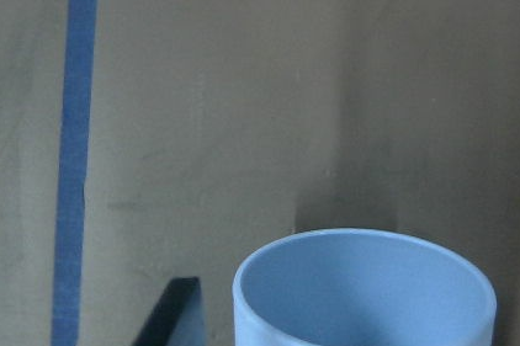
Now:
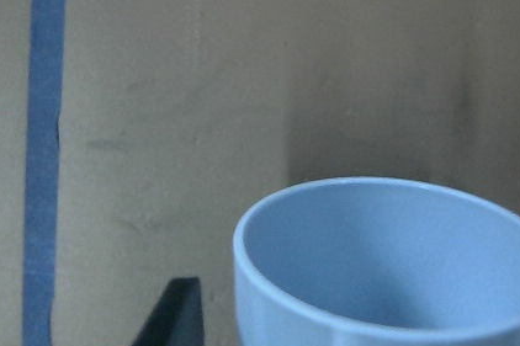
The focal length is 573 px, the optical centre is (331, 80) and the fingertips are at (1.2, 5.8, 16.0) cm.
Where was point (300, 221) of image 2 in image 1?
[289, 267]
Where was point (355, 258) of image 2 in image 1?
[335, 297]
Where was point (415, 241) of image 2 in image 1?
[385, 282]
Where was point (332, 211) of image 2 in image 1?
[316, 258]
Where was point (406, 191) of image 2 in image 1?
[375, 239]
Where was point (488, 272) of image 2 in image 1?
[443, 306]
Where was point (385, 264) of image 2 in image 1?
[360, 302]
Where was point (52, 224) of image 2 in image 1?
[77, 275]
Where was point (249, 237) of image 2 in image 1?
[245, 282]
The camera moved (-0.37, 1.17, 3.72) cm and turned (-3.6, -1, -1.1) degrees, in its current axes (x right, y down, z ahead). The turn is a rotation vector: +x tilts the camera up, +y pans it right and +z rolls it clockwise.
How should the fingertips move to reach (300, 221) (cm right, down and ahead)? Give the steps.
Match in image 1: (289, 267)
Lens distortion: small
Corrected for the turn = (289, 267) rotated by (3.6, 1, 1.1) degrees = (297, 227)
Shift in y = 227 - 221 = 6 px, too small to triangulate
Estimated depth: about 16.6 cm
Right of the camera = (x - centre x) * depth / focal length = (300 - 331) * 16.6 / 573 = -0.9 cm
Down from the camera = (y - centre y) * depth / focal length = (221 - 80) * 16.6 / 573 = 4.1 cm
Offset = (right, down, depth) - fingertips = (-0.9, 4.1, 16.6) - (1.2, 5.8, 16.0) = (-2.1, -1.7, 0.6) cm
Would the fingertips close on that exact spot? maybe
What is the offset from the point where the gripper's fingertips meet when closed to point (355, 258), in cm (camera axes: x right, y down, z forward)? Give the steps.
Match in image 1: (335, 297)
Lens distortion: small
Corrected for the turn = (335, 297) rotated by (3.6, 1, 1.1) degrees = (341, 257)
Shift in x = 341 - 355 = -14 px
Pixels from centre = 341 - 331 = 10 px
Depth = (focal length * move right - pixels from centre * move ahead) / shift = (573 * (-0.37) - 10 * 3.72) / (-14) = (-212.01 - 37.2) / (-14) = -249.21 / (-14) = 17.8 cm
Right of the camera = (x - centre x) * depth / focal length = (355 - 331) * 17.8 / 573 = 0.7 cm
Down from the camera = (y - centre y) * depth / focal length = (258 - 80) * 17.8 / 573 = 5.5 cm
Offset = (right, down, depth) - fingertips = (0.7, 5.5, 17.8) - (1.2, 5.8, 16.0) = (-0.5, -0.3, 1.8) cm
Would the fingertips close on that exact spot? no
